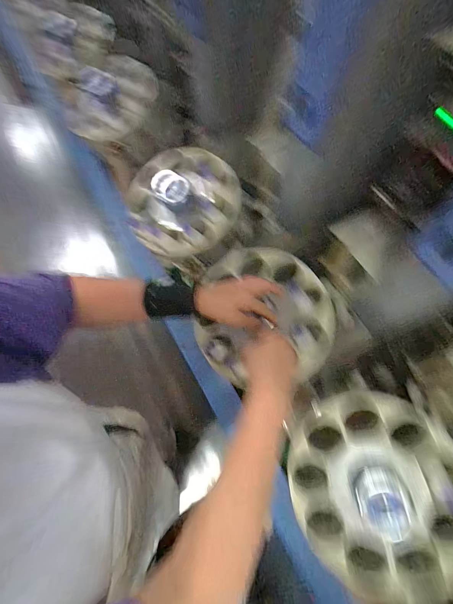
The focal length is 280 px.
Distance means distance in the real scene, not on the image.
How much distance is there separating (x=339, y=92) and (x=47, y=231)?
1.850 meters

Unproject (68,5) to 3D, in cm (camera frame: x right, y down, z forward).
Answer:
(-45.6, -86.0, 80.6)

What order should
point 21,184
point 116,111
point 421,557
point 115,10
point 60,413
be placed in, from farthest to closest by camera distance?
point 21,184 → point 115,10 → point 116,111 → point 421,557 → point 60,413

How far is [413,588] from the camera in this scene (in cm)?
37.8

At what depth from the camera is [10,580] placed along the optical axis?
0.567 feet

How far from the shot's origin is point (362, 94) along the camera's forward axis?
52.1 centimetres

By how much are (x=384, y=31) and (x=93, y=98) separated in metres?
0.705

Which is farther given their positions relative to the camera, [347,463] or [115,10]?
[115,10]

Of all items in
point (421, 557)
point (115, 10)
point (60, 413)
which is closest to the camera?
point (60, 413)

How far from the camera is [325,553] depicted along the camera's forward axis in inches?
16.67

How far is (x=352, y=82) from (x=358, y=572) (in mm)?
794

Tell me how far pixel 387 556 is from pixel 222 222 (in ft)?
2.014

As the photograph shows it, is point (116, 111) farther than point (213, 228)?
Yes

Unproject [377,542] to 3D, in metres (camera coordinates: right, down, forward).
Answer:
(0.216, 0.346, 0.400)

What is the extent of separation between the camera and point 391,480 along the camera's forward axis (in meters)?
0.394

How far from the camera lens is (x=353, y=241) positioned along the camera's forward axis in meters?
0.606

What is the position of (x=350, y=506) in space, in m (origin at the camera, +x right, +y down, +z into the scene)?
(0.188, 0.311, 0.422)

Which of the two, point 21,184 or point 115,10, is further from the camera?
point 21,184

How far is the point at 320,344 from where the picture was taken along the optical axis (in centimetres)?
48.6

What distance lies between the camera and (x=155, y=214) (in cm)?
63.4

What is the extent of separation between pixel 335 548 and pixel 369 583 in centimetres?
5.4

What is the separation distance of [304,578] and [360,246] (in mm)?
940

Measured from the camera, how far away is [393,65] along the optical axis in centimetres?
45.7
